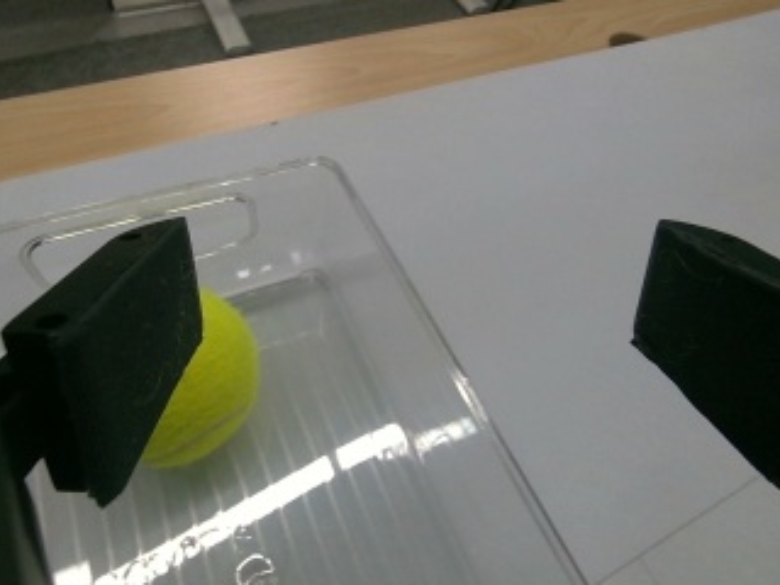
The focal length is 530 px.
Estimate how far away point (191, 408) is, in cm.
17.6
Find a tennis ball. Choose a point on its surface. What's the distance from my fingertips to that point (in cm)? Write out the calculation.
Where the fingertips would meet: pixel (408, 269), depth ≈ 10.8 cm
Tennis ball: pixel (215, 393), depth ≈ 18.0 cm
Forward = object depth - fingertip depth = 18.0 - 10.8 = 7.2 cm
Right of the fingertips ≈ -6.3 cm
Down from the fingertips ≈ 3.9 cm
Distance = √(forward² + right² + down²) = √(7.2² + (-6.3)² + 3.9²) = 10.3 cm
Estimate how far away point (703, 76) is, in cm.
42.5
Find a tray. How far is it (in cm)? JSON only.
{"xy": [361, 488], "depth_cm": 21.7}
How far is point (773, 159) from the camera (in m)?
0.376
